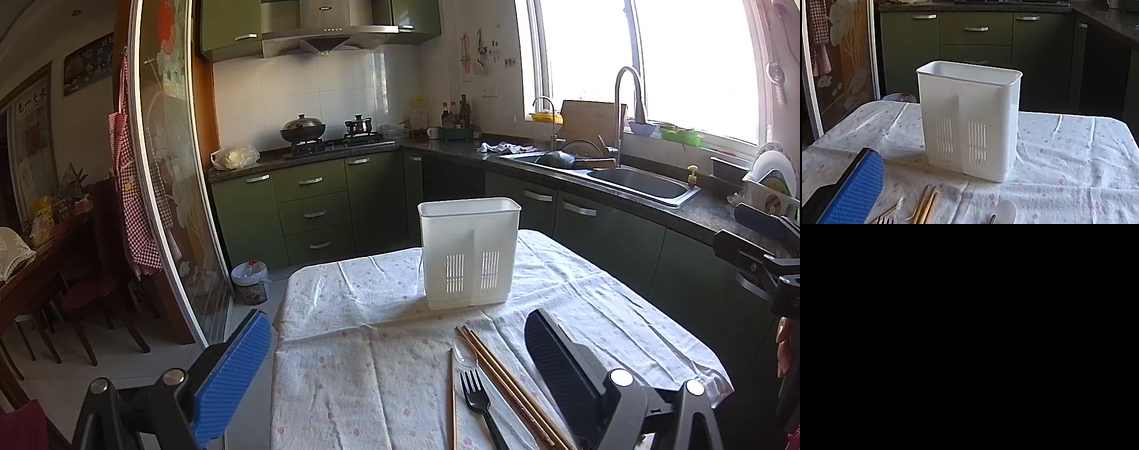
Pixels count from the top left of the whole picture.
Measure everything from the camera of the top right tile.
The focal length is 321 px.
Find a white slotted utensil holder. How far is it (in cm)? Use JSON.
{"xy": [969, 124], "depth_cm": 43.1}
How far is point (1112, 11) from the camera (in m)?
1.983
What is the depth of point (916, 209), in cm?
37.7
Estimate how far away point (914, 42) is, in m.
2.011
